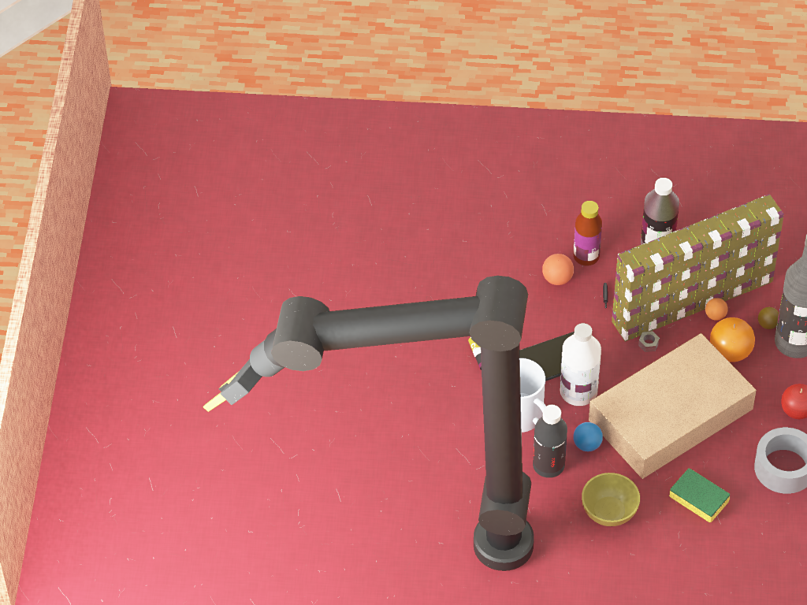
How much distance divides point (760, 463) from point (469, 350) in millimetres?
566

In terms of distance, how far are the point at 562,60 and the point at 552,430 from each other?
5.975 feet

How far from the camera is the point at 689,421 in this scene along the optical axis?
468.1 cm

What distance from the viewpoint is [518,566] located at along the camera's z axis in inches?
179.98

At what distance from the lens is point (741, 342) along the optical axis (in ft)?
15.669

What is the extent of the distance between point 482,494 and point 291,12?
212.0cm

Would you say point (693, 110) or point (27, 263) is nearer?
point (27, 263)

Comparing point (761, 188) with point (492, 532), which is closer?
point (492, 532)

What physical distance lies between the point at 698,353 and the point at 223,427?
842 mm

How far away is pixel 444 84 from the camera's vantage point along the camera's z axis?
20.316 feet

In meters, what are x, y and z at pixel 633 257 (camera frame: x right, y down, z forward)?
(0.398, -0.077, 4.717)

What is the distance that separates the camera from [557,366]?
481.6 cm

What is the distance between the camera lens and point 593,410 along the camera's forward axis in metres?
4.720

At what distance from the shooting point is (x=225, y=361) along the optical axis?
4.839 metres

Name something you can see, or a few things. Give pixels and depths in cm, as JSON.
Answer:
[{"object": "bottle", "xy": [660, 211], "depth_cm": 487.6}, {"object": "ball", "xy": [768, 317], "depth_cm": 484.1}]

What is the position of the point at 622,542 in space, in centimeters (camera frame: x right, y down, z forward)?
(37.1, 40.7, 460.9)

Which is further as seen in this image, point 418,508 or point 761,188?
point 761,188

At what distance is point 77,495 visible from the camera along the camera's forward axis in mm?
4675
